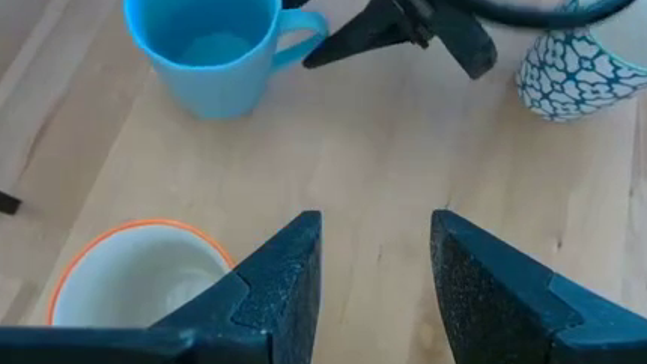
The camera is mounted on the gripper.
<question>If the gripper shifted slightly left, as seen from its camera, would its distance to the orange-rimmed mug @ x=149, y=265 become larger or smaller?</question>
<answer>Smaller</answer>
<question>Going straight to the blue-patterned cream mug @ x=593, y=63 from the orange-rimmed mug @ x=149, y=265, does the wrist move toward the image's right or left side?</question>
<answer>Right</answer>
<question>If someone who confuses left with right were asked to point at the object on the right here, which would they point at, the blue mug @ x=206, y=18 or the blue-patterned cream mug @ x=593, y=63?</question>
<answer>The blue mug</answer>
